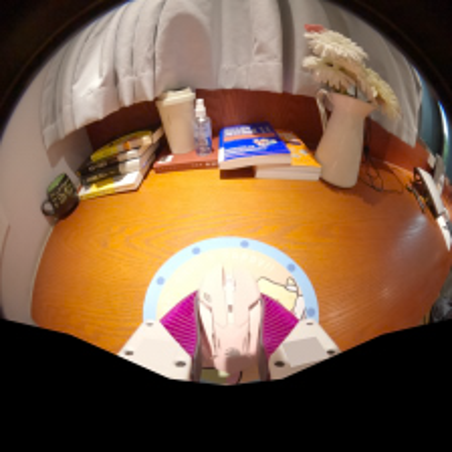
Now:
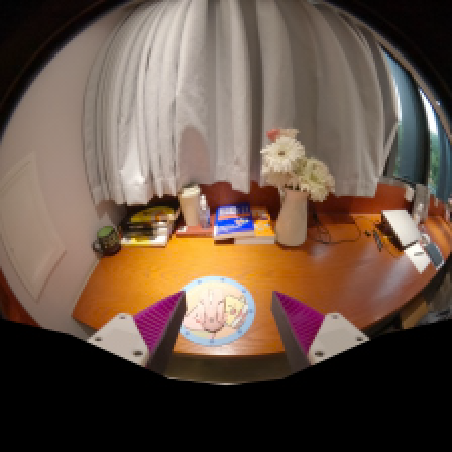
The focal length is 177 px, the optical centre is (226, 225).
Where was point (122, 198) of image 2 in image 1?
[71, 122]
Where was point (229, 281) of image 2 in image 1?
[257, 247]
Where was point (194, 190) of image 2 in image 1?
[186, 94]
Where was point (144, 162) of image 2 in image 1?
[105, 59]
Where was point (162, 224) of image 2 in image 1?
[132, 154]
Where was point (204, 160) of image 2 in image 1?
[203, 55]
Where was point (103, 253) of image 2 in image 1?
[57, 215]
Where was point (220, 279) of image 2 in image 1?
[240, 243]
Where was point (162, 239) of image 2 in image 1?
[132, 177]
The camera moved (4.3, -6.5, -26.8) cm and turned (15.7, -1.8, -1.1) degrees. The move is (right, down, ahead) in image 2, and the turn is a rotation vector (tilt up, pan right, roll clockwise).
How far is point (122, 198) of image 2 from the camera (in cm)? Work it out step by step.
Same point in image 1: (71, 122)
Lens distortion: too large to triangulate
Depth ≈ 52.7 cm
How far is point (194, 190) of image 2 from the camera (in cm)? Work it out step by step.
Same point in image 1: (186, 94)
Lens distortion: too large to triangulate
Depth ≈ 62.3 cm
